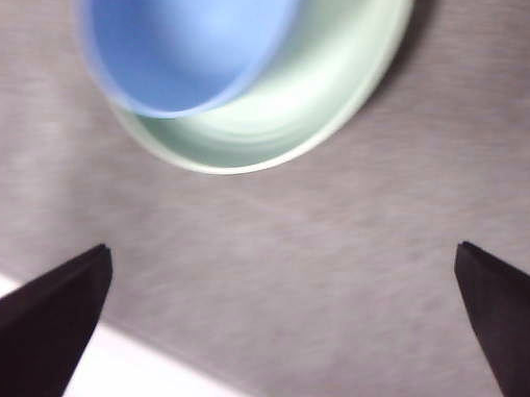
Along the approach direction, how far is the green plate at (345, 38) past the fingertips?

0.16 m along the approach axis.

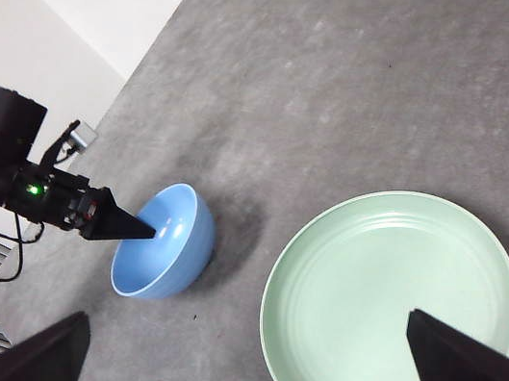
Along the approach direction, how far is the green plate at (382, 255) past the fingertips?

0.23 m along the approach axis.

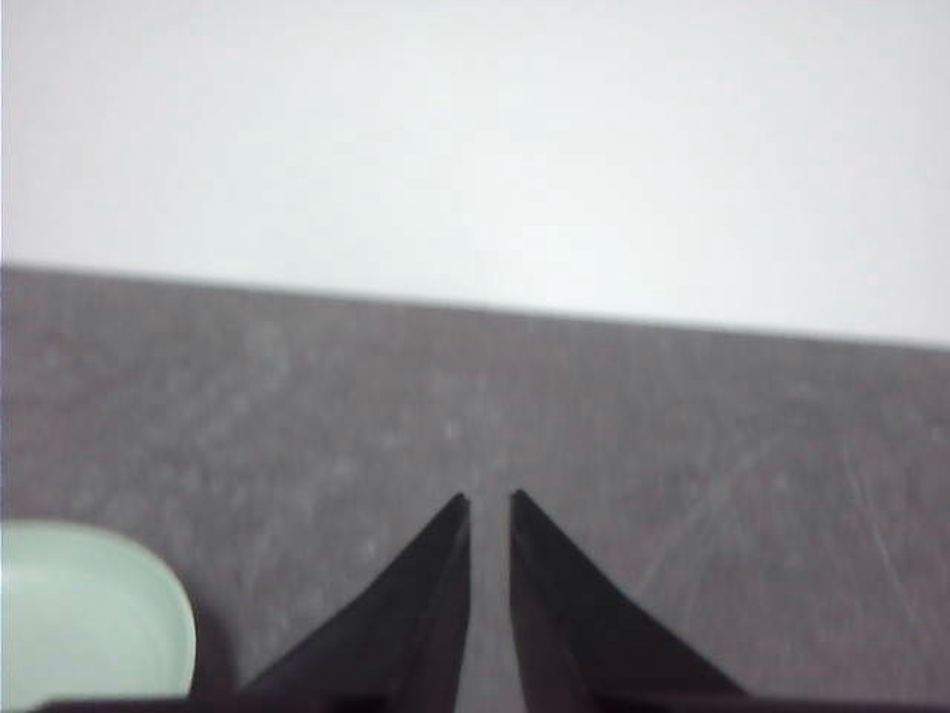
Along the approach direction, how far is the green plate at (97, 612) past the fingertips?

0.13 m along the approach axis.

